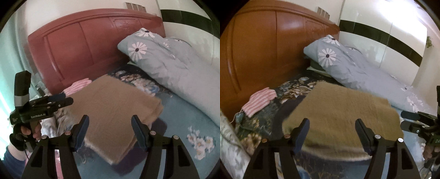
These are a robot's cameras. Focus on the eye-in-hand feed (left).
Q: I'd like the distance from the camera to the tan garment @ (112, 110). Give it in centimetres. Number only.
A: 18.7
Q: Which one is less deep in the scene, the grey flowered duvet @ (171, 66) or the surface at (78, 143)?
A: surface at (78, 143)
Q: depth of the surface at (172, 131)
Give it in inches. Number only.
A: 10.2
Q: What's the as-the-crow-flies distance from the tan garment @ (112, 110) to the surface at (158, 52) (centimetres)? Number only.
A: 56.2
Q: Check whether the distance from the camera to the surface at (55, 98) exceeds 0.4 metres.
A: no
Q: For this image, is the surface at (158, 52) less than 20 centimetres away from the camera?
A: no
